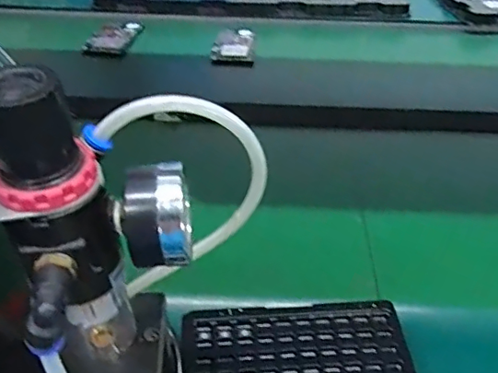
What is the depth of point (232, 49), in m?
0.871
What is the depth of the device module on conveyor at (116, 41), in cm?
88.8
